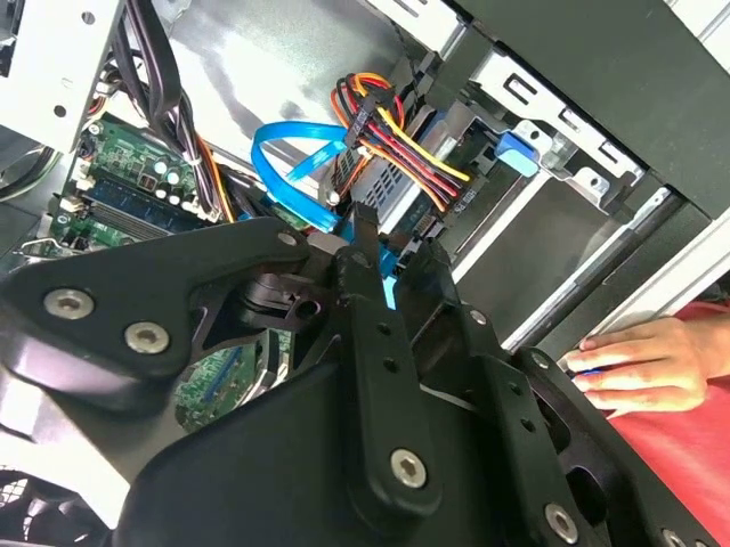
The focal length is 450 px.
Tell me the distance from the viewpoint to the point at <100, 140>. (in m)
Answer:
0.287 m.
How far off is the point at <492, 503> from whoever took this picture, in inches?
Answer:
2.9 in.
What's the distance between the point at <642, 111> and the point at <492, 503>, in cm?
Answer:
14.3 cm.
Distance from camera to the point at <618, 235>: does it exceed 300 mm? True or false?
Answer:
False.
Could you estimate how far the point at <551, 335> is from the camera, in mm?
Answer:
208 mm.
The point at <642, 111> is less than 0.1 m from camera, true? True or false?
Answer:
False.
